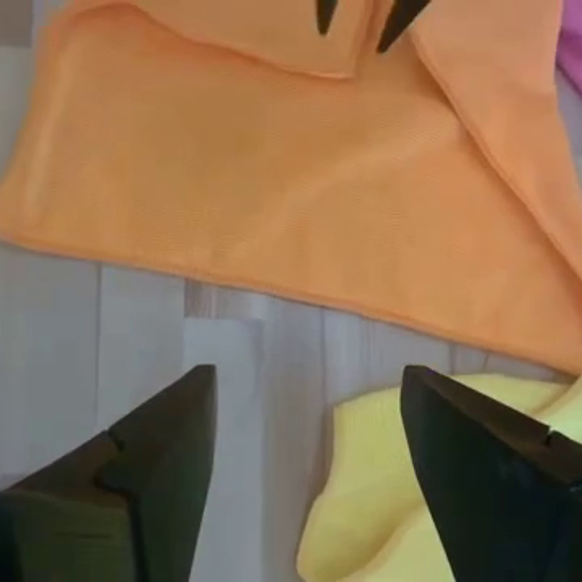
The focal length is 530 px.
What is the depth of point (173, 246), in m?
0.29
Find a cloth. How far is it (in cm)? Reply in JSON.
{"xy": [372, 542], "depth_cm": 27.7}
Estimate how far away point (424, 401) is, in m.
0.09
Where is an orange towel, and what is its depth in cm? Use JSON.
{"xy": [253, 156], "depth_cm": 30.3}
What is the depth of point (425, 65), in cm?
33.0
